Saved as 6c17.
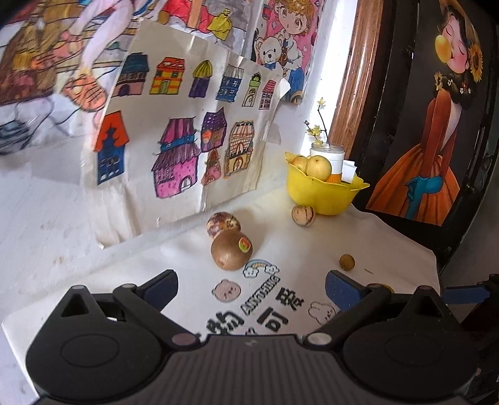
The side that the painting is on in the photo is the right.
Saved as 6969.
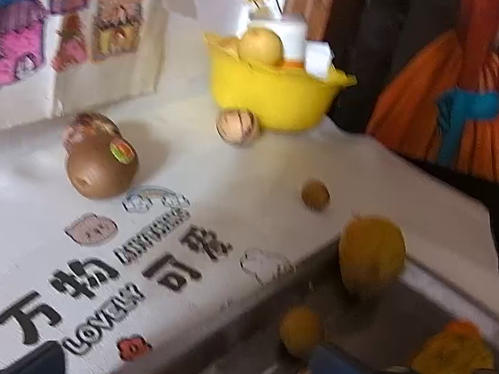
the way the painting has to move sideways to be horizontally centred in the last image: right.
